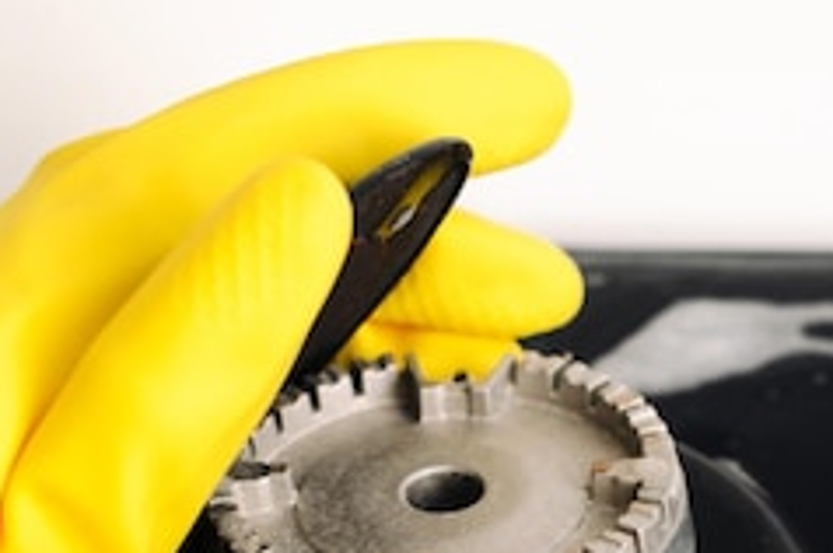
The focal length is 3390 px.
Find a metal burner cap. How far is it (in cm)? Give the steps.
Position in the image: (456, 512)
Edges: (211, 523), (687, 502)
Apparent span = √((687 - 211)² + (523 - 502)²) = 476 px
Physical span ≈ 8.2 cm
Distance = focal length × physical span / apparent span = 3390 × 8.2 / 476 = 58.4 cm
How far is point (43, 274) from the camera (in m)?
0.549
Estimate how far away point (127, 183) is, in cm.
57.0
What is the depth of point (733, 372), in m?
0.675
